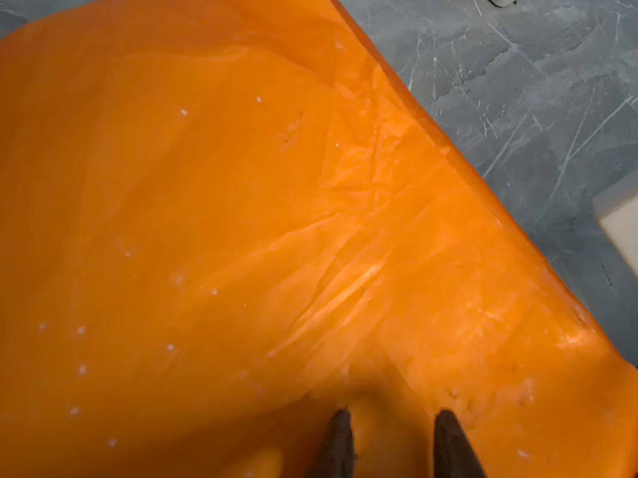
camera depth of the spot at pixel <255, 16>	12.3 centimetres.
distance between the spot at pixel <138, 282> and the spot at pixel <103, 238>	1.2 centimetres.
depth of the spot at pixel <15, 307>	9.6 centimetres.
